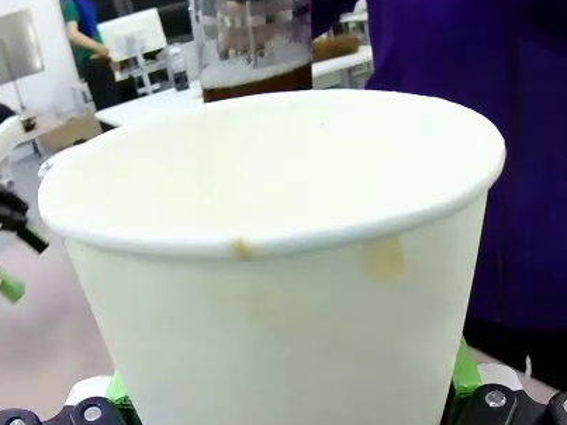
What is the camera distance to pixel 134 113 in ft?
5.834

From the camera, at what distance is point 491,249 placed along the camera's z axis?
17.76 inches

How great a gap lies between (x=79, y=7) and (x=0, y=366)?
414.1 cm

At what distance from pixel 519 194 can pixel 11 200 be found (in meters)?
0.541

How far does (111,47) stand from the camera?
14.900 ft

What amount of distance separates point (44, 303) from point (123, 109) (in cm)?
143.9

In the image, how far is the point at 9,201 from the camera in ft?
1.785

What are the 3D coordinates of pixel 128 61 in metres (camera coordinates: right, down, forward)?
(-1.546, -1.510, 4.839)

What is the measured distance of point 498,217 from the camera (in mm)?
431

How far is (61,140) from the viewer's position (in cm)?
60.1

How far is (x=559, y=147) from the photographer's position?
37.2cm

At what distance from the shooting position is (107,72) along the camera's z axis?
13.998ft

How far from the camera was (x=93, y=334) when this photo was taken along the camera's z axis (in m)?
0.563

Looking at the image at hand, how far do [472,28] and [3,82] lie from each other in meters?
6.409

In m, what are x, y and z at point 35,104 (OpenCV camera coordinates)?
(-3.085, -1.328, 5.807)

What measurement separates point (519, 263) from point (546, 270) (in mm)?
26

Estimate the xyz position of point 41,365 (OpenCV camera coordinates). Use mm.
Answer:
(-271, 175, 520)

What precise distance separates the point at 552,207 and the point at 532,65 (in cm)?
12.1
